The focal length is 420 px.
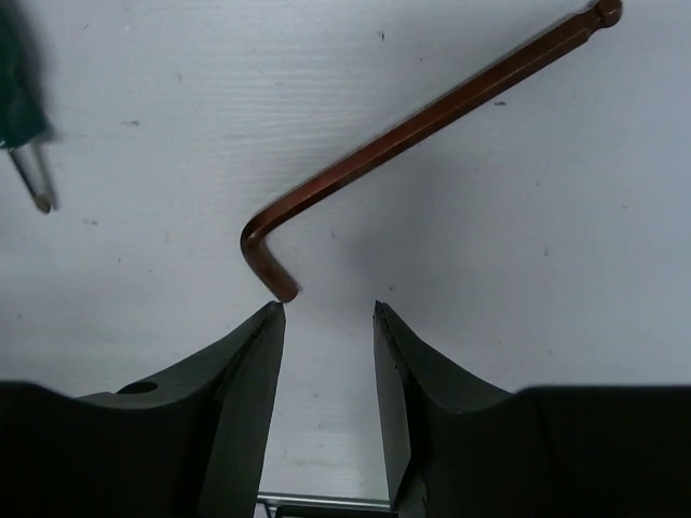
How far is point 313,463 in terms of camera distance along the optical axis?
0.314 meters

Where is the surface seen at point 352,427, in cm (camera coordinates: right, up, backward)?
(0.5, -11.0, -28.5)

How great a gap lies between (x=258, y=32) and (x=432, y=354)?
0.133m

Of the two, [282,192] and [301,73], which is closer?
[301,73]

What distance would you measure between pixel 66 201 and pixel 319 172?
12.7 centimetres

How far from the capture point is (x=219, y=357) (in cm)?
9.4

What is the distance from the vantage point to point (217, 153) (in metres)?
0.185

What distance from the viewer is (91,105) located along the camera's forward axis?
17.8 cm

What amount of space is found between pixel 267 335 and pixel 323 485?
0.261 m

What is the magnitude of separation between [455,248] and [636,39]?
0.103m

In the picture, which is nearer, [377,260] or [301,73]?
[301,73]

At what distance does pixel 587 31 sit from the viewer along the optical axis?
142mm

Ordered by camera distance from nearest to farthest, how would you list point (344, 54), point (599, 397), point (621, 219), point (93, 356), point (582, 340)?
point (599, 397), point (344, 54), point (621, 219), point (582, 340), point (93, 356)

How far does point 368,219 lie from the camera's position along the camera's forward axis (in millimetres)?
196

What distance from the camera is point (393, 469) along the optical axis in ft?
0.308

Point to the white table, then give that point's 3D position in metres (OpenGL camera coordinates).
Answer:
(518, 324), at (0.092, -0.031, -0.223)

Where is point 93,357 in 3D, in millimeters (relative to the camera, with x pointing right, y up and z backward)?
(-162, -59, -269)

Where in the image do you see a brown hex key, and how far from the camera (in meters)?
(410, 140), 0.168 meters

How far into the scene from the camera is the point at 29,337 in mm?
263
